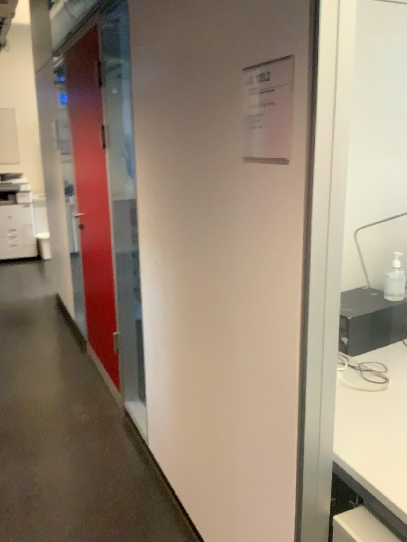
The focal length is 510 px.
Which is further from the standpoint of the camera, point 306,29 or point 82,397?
point 82,397

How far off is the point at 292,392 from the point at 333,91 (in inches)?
26.6

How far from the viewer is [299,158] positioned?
109cm

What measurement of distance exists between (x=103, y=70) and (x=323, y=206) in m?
1.76

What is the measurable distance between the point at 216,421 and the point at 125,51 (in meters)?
1.48

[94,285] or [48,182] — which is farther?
[48,182]

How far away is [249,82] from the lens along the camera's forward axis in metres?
1.20

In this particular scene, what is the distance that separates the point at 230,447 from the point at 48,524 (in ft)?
3.47

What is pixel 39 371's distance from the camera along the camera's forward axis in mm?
3570

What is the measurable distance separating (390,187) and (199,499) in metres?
1.79

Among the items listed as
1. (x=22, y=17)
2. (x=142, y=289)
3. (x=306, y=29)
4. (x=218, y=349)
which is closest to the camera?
(x=306, y=29)

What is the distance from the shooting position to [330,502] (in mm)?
1299

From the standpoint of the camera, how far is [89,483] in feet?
7.83

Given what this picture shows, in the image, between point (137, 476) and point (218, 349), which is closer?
point (218, 349)

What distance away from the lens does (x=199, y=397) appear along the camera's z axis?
176 cm

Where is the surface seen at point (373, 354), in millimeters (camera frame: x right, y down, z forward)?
(656, 321, 1978)

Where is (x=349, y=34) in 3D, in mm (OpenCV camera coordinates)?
(300, -485, 1048)

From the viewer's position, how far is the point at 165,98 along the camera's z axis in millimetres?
1723

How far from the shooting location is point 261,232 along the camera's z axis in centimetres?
124

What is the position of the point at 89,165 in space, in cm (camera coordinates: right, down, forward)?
(-64, -59, 287)

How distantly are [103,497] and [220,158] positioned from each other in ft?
5.45

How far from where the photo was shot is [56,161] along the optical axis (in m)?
4.05

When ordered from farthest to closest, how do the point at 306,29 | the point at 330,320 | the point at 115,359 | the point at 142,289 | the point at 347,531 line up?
the point at 115,359 → the point at 142,289 → the point at 347,531 → the point at 330,320 → the point at 306,29
